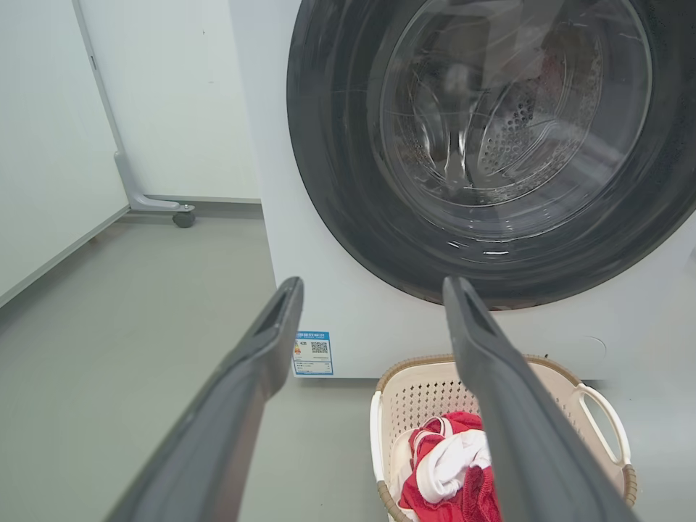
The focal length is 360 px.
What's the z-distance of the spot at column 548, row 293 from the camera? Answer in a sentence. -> The distance between the lens and the spot at column 548, row 293 is 47.6 cm.
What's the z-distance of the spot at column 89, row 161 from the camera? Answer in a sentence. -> The distance between the lens and the spot at column 89, row 161 is 111.5 cm.
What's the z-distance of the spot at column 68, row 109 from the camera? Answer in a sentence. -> The distance between the lens and the spot at column 68, row 109 is 100.6 cm.
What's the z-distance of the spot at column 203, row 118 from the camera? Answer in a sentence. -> The distance between the lens and the spot at column 203, row 118 is 121.0 cm.
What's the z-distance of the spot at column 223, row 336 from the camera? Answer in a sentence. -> The distance between the lens and the spot at column 223, row 336 is 82.6 cm.
